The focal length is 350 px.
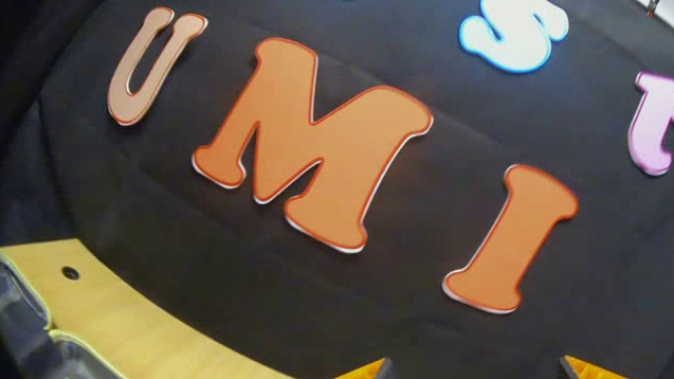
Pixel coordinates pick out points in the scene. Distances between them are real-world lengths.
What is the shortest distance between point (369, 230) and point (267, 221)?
0.603ft

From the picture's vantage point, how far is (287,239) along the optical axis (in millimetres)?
587

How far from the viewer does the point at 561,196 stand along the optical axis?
0.504 metres

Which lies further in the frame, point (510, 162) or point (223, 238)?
point (223, 238)

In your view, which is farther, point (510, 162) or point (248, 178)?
point (248, 178)

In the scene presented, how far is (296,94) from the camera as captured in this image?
58.5cm

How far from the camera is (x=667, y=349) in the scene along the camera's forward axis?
1.416ft

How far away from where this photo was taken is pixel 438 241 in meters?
0.541

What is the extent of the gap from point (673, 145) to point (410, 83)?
0.601 m

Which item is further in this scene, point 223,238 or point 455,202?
point 223,238

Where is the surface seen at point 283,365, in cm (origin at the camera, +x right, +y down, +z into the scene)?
(-14.4, 38.7, 60.8)

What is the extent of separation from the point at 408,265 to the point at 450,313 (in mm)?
127

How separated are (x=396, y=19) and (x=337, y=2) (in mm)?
134

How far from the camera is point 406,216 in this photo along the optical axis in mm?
550

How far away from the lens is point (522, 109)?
1.711 feet

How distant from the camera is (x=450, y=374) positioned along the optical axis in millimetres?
540

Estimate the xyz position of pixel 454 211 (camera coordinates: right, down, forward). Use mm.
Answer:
(194, 41, 537)

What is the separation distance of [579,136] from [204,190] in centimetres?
71.2

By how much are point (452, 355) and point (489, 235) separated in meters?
0.271

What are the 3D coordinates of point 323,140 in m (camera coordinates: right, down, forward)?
(-0.026, -0.092, 0.571)

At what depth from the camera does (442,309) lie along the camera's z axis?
1.769ft
